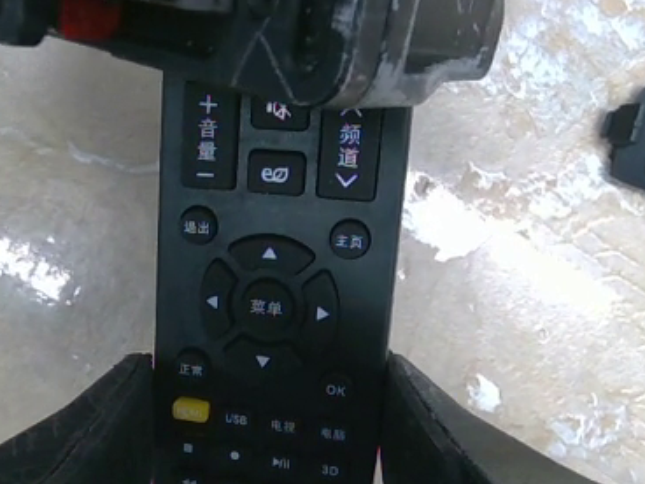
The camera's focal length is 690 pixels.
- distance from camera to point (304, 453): 13.2 cm
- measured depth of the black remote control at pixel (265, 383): 13.0 cm
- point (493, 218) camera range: 19.0 cm
